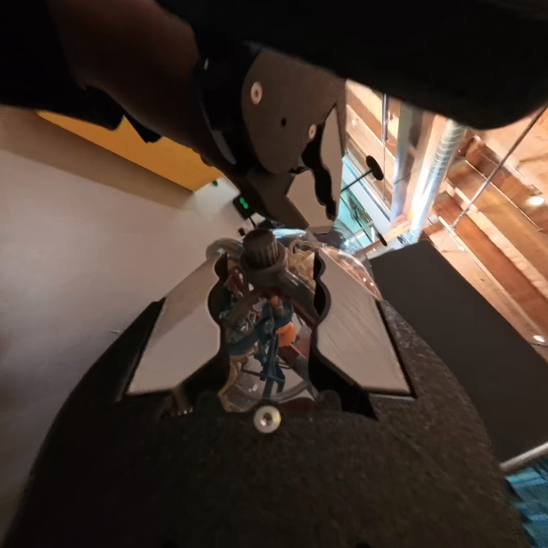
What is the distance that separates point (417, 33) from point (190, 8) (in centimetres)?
6.3

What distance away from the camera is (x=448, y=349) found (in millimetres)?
482

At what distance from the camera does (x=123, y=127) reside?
0.963ft

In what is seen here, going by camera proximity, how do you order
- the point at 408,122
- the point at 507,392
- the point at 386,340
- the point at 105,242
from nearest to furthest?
1. the point at 386,340
2. the point at 105,242
3. the point at 507,392
4. the point at 408,122

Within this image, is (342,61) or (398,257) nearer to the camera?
(342,61)

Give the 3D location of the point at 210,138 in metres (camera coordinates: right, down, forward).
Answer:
(-0.028, -0.061, 0.103)

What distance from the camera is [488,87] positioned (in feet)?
0.159

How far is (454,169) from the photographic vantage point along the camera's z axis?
3940mm

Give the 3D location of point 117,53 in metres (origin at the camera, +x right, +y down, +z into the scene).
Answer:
(-0.063, -0.089, 0.093)

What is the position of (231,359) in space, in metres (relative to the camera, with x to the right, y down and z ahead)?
(-0.030, 0.059, 0.161)

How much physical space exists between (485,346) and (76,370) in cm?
66.3

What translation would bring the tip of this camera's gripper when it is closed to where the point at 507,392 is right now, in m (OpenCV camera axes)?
(0.440, 0.239, 0.281)

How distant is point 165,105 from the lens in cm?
10.1

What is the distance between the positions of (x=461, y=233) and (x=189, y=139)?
6.144m

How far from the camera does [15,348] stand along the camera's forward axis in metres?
0.138

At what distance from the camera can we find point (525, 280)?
4.239 meters

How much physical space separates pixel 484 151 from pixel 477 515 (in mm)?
4938

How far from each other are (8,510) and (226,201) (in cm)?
63.2

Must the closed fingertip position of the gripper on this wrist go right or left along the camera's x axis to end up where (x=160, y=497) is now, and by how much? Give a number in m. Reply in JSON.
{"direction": "left", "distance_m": 0.020}

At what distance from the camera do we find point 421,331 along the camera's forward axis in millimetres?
505

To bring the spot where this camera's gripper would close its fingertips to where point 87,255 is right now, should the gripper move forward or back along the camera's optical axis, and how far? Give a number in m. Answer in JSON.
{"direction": "forward", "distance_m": 0.056}

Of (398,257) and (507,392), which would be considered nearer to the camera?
(507,392)

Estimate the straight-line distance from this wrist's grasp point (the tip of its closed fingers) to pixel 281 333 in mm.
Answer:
61

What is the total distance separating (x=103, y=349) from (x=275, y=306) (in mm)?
142

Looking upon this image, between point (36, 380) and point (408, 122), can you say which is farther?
point (408, 122)

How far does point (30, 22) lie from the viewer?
0.288ft

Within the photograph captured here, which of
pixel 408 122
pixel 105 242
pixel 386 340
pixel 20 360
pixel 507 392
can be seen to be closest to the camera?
pixel 386 340
